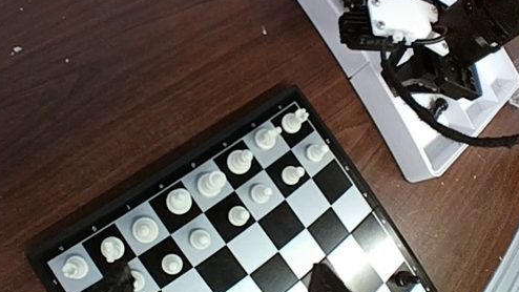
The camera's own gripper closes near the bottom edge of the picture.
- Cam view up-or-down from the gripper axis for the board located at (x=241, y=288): down
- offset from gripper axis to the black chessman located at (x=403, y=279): right 17 cm and down 18 cm
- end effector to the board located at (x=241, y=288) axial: 11 cm
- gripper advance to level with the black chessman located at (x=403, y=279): 12 cm
